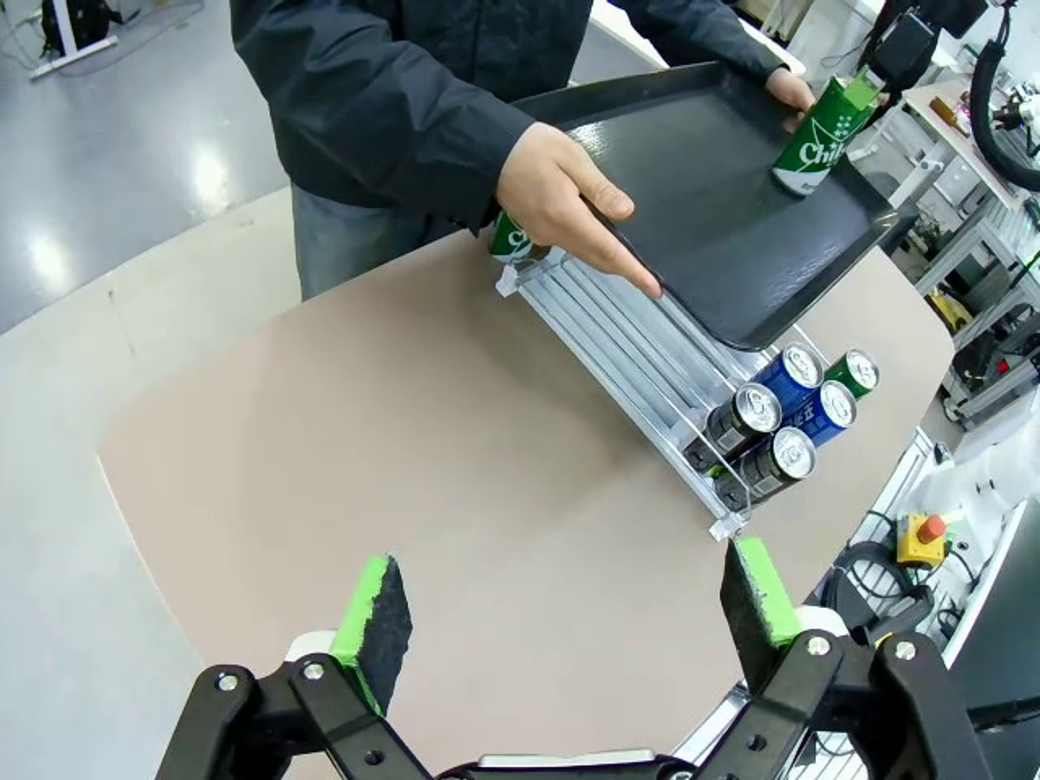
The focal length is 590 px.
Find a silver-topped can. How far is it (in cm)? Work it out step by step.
Position in the image: (753, 413)
Edges: (715, 409), (747, 447)
Size in pixels = sqrt((747 - 715)**2 + (447 - 409)**2) = 50 px
Actual size ~ 4.8 cm
Depth = focal length * actual size / size in pixels = 590 * 4.8 / 50 = 56.6 cm
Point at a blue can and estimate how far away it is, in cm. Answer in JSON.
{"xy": [824, 415], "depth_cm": 52.7}
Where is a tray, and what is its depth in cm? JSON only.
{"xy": [691, 137], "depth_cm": 55.0}
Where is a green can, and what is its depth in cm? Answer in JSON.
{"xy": [842, 109], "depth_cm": 42.8}
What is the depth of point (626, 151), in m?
0.515
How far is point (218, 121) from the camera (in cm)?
188.5
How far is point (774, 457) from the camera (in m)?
0.509
